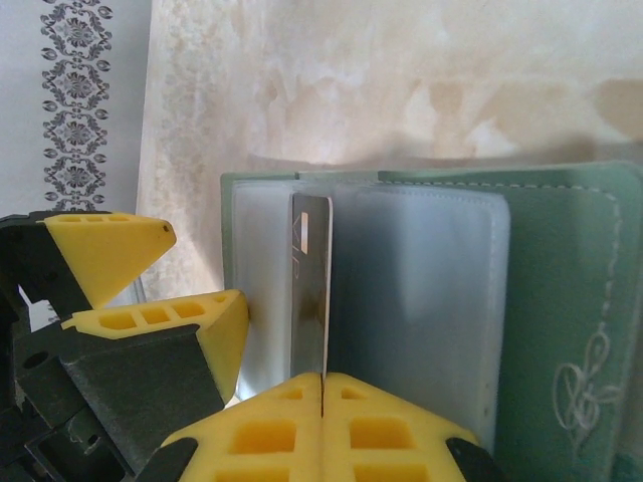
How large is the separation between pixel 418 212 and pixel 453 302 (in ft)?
0.067

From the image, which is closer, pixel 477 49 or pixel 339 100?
pixel 477 49

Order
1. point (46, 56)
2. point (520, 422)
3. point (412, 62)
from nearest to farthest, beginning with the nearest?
point (520, 422) < point (412, 62) < point (46, 56)

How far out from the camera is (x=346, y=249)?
4.37 inches

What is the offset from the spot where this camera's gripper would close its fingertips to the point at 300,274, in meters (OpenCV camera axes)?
(-0.007, -0.026, 0.026)

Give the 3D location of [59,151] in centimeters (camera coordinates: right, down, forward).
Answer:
(-33.7, -12.1, 50.3)

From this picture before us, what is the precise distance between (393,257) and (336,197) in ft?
0.099

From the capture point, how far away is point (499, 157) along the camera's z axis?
0.250 feet

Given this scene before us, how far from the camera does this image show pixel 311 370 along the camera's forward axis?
10.6 cm

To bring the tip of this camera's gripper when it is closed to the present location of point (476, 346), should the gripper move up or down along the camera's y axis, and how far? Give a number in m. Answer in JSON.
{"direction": "up", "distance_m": 0.016}

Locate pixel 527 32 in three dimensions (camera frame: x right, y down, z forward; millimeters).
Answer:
(38, -39, 71)

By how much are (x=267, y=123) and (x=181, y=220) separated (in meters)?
0.162

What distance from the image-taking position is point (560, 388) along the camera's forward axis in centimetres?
6.3

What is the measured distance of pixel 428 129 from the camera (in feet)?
0.300

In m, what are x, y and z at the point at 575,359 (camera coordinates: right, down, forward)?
(0.039, 0.018, 0.061)

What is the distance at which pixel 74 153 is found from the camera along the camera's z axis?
1.681ft

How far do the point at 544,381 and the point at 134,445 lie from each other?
116 millimetres

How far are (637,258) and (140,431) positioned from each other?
132 mm

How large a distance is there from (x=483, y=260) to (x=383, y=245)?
30 mm

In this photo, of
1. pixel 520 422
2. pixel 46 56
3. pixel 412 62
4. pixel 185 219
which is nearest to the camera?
pixel 520 422

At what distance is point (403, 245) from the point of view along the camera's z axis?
0.090m

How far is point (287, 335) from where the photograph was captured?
13.6 cm

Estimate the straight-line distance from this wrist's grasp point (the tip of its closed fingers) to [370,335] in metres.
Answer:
0.019

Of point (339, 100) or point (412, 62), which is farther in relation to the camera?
point (339, 100)

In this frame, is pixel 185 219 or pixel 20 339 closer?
pixel 20 339

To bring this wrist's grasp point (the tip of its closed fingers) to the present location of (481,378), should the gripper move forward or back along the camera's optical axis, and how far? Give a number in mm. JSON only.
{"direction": "back", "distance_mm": 21}

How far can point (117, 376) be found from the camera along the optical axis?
0.111 metres
